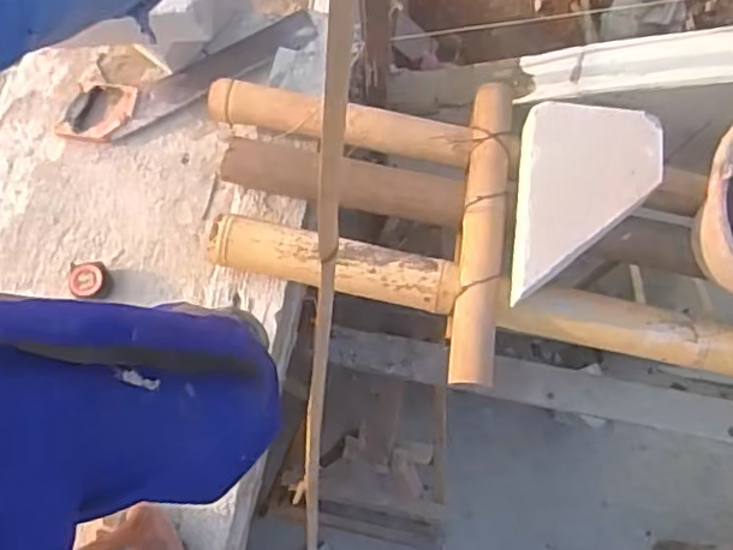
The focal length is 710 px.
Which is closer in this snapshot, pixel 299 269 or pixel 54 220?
pixel 299 269

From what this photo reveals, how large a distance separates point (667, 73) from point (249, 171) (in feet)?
2.324

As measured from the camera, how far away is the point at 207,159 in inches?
51.57

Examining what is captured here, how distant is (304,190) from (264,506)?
165.2 cm

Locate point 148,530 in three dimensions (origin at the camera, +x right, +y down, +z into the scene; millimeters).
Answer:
(-316, 370, 1022)

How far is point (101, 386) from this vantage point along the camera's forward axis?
0.507 m

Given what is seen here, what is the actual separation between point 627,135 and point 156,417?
0.837 meters

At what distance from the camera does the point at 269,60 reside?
1304mm

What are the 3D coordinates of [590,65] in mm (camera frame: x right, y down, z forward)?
(390, -365, 1228)

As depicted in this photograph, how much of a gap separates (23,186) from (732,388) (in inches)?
69.31

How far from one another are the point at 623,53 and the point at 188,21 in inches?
29.45

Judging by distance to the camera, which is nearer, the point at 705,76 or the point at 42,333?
the point at 42,333

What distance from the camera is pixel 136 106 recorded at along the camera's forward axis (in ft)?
4.273

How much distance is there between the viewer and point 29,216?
128.3 cm

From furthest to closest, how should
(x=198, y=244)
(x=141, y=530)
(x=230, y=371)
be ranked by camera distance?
(x=198, y=244), (x=141, y=530), (x=230, y=371)

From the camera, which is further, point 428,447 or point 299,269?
point 428,447

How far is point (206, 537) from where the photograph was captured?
3.534 feet

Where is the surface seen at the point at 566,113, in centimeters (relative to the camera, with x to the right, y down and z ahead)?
(31.4, -25.4, 110.8)

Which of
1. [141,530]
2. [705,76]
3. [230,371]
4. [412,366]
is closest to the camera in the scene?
[230,371]

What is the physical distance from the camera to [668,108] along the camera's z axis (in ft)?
3.854

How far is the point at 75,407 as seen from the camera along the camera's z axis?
0.497 meters

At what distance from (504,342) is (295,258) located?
193.1 centimetres

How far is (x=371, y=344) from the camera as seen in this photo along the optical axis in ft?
5.850
